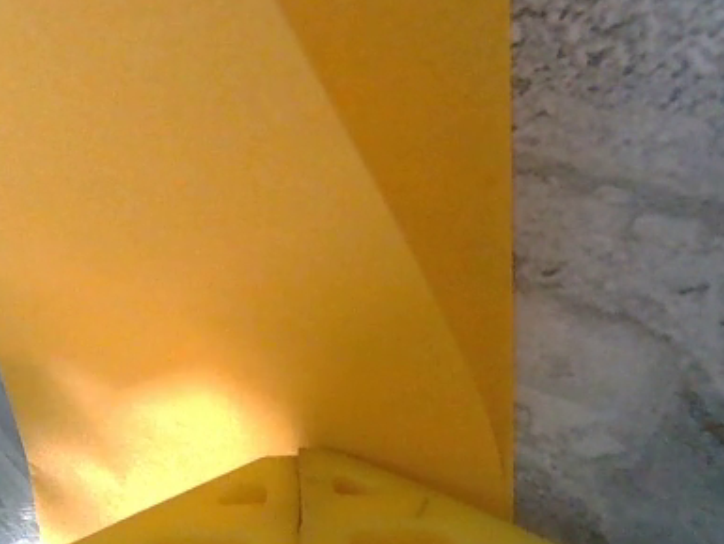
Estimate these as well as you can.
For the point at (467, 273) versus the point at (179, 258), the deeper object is the point at (179, 258).
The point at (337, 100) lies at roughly 7 cm from the camera.
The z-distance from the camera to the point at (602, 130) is 6 cm.
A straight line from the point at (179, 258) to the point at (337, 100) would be 3 cm long.
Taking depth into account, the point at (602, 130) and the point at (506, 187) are 1 cm apart.
